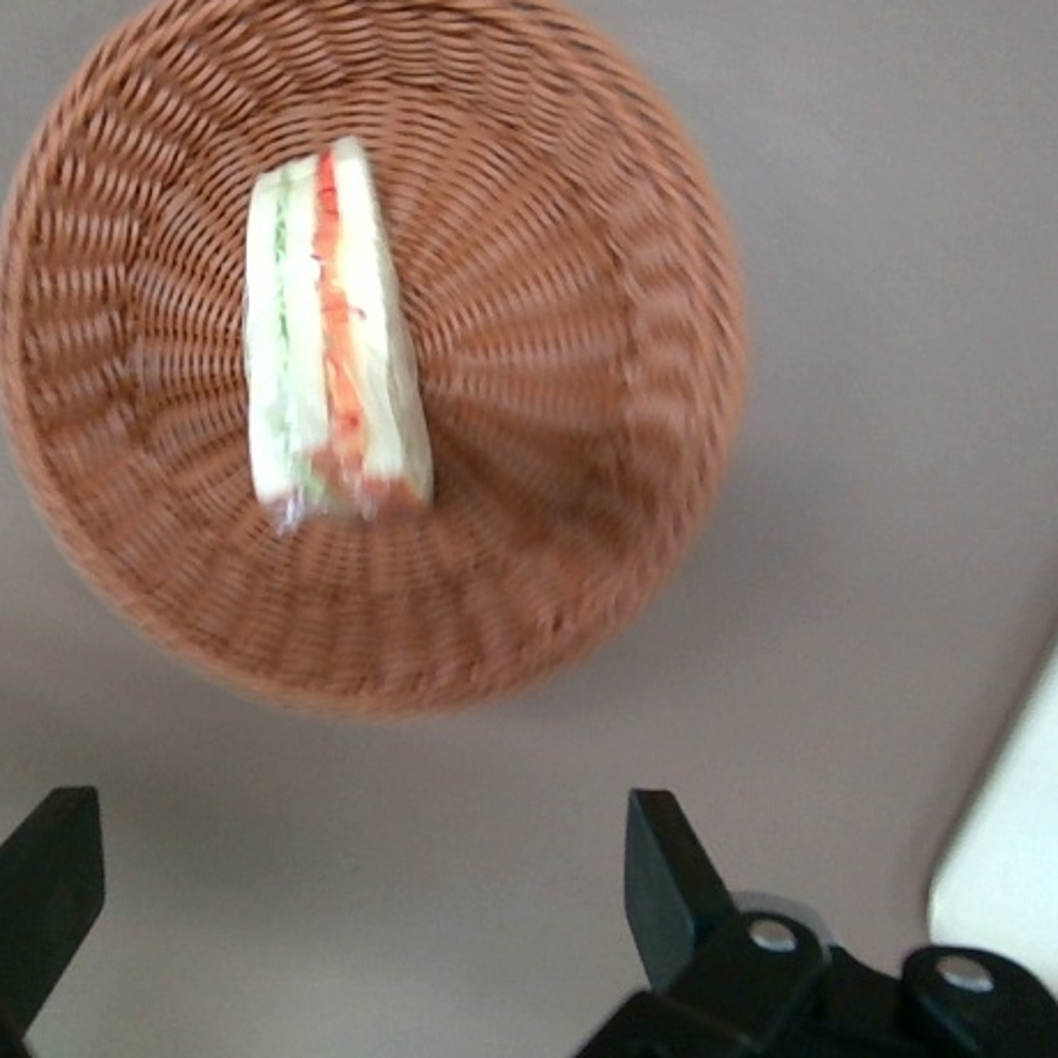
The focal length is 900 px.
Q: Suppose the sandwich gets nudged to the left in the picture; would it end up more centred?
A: no
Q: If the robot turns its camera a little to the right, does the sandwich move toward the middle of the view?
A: no
